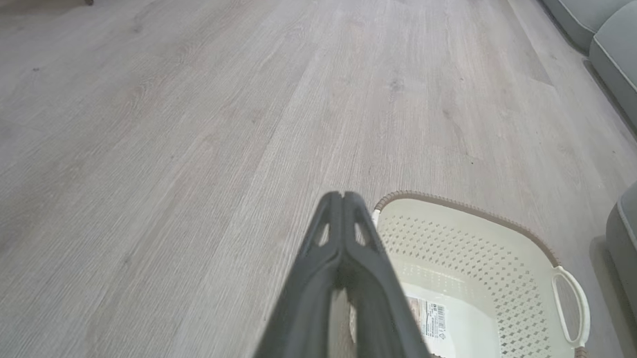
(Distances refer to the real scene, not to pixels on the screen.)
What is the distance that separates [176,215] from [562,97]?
1407 millimetres

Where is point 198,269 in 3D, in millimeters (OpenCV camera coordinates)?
(-183, 139, 545)

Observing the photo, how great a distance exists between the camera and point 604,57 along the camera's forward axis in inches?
53.97

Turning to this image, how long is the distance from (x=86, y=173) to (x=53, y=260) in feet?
0.533

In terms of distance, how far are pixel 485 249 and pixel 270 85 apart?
2.077ft

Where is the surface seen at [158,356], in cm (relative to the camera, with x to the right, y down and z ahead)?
(-20.6, 23.0, 46.3)

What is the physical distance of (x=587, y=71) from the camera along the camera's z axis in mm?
1480

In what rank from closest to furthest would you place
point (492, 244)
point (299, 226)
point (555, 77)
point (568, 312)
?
point (568, 312)
point (492, 244)
point (299, 226)
point (555, 77)

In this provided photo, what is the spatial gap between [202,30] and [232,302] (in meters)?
0.788

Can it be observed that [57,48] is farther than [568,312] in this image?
Yes

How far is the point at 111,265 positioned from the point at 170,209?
11.8cm

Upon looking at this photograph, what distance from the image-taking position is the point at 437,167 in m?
0.802

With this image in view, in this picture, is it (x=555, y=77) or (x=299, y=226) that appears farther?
(x=555, y=77)

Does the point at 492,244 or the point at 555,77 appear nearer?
the point at 492,244

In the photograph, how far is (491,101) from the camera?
1079 mm

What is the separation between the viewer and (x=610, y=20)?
139.3 centimetres

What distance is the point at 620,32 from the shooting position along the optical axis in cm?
131.7

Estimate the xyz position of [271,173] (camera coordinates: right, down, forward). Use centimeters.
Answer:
(-9.5, -1.2, 69.2)

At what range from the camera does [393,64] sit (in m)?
1.088

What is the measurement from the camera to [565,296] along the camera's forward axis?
17.62 inches

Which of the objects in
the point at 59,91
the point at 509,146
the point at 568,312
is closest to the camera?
the point at 568,312

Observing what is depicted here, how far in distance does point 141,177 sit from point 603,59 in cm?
186.1

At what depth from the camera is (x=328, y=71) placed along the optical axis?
97.3cm
